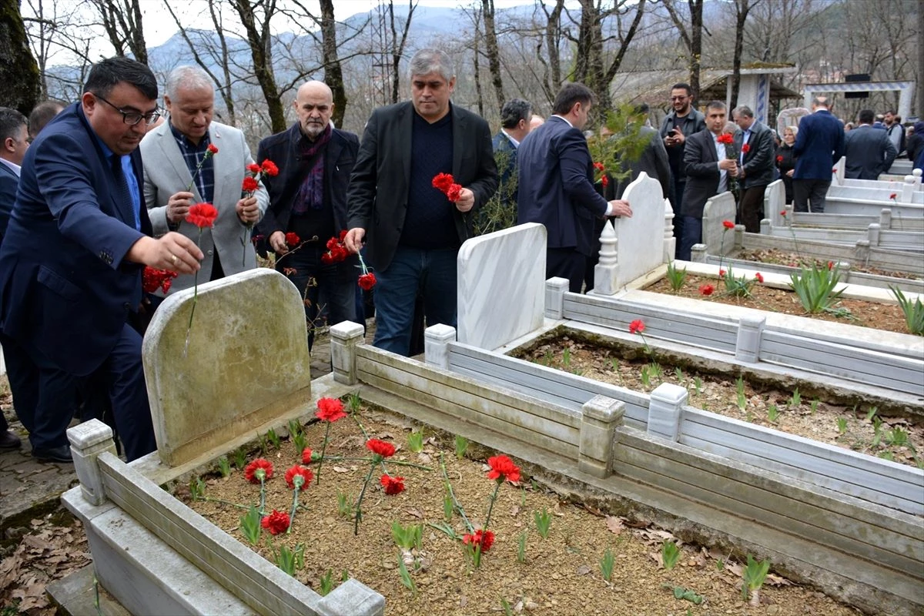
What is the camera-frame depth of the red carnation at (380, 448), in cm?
249.6
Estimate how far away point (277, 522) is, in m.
2.412
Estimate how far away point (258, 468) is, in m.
2.818
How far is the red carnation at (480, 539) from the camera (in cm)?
236.5
